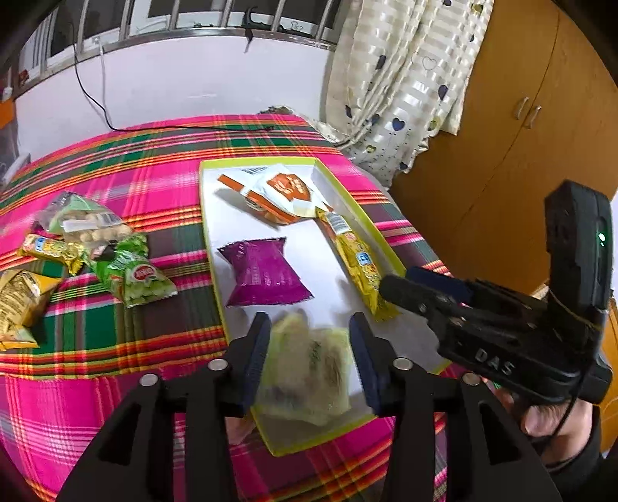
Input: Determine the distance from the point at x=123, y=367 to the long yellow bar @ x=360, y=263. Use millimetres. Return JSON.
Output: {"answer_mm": 209}
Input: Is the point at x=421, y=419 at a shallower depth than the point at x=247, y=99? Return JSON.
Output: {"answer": true}
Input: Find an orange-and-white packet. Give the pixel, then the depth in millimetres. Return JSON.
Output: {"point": [282, 193], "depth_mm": 198}
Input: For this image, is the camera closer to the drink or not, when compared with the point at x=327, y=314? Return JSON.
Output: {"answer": null}
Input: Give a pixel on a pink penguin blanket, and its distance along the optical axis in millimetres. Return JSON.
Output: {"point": null, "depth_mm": null}
